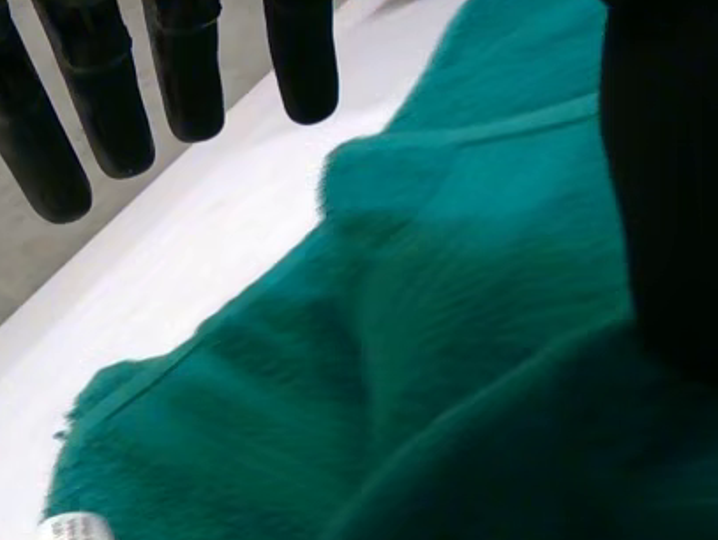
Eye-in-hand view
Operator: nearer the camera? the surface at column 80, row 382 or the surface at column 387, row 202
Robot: Closer: the surface at column 387, row 202
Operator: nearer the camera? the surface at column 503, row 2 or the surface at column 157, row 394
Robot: Closer: the surface at column 157, row 394
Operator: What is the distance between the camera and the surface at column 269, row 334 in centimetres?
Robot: It's about 18.3 cm away.
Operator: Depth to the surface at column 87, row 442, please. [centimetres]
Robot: Estimated at 16.2 cm.
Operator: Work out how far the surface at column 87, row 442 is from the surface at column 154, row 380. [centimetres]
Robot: The distance is about 2.4 cm.
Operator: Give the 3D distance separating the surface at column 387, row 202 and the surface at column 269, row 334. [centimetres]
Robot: Around 5.2 cm, point to point.
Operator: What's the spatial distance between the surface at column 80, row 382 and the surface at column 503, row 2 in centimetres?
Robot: Best guess: 25.6 cm.
